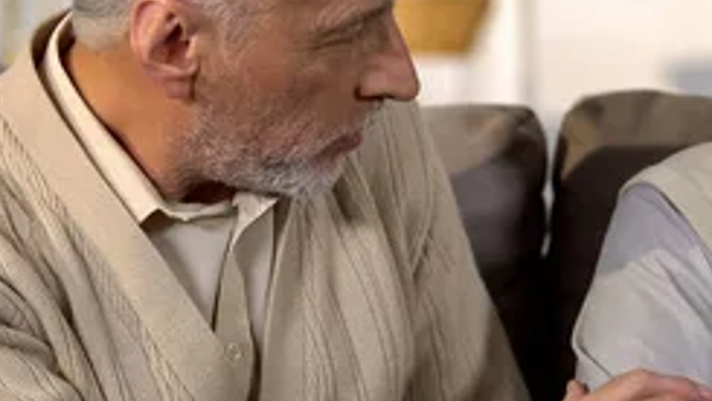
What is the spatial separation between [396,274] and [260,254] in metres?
0.13

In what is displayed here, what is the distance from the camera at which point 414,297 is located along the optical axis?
2.05m

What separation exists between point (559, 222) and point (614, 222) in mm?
249

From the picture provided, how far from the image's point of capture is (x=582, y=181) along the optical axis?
224cm

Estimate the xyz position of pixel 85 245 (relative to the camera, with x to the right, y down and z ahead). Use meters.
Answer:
(-0.20, 0.03, 1.85)

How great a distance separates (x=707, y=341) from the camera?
1.87 m

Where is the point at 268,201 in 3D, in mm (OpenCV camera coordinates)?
(-68, 1, 1922)

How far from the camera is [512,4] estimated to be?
12.3 ft

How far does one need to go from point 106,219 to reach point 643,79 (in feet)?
8.14

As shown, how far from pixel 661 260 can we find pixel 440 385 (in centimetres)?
24

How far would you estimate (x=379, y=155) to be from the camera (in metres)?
2.06

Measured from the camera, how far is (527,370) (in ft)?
7.39

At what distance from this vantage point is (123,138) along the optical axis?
6.26 feet

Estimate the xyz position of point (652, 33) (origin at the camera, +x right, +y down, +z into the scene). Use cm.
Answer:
(51, -29, 422)

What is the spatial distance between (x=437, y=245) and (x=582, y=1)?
222cm

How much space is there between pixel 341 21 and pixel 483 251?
18.3 inches

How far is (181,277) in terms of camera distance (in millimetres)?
1908

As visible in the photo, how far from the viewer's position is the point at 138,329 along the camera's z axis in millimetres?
1843
